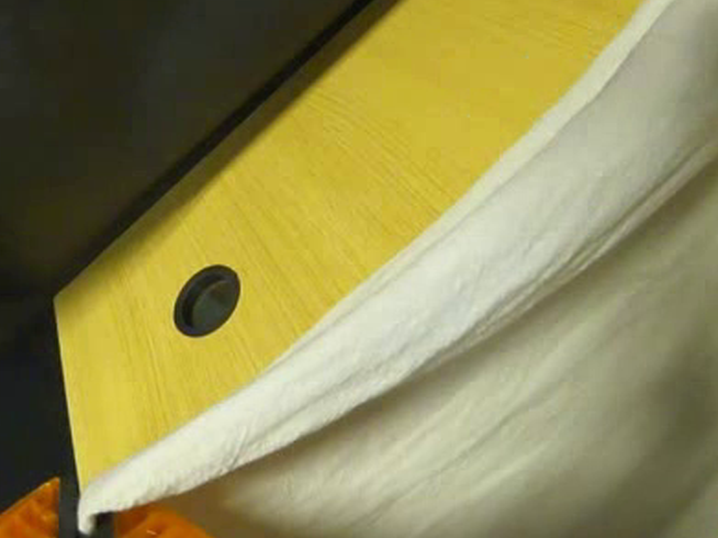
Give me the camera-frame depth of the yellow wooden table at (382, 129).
14.5 inches.
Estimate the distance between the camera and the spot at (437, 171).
13.0 inches.
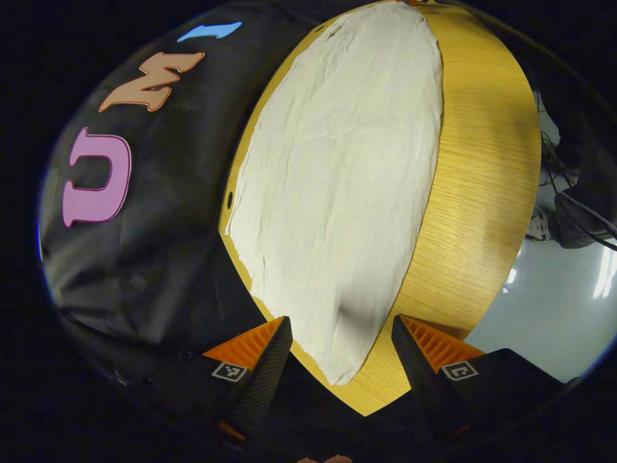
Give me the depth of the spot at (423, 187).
4.4 inches.
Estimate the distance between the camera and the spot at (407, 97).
4.6 inches.
